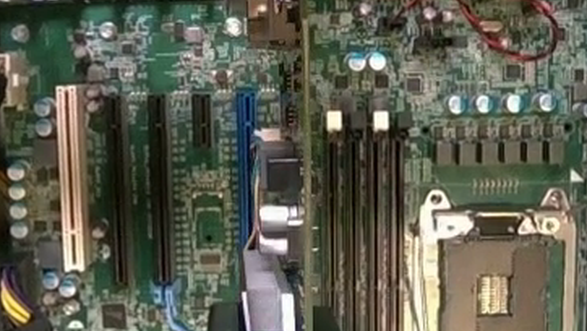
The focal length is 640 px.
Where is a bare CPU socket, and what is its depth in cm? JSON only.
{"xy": [498, 286], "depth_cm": 30.0}
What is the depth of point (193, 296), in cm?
30.6
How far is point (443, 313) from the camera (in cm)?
30.1
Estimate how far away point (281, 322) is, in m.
0.128
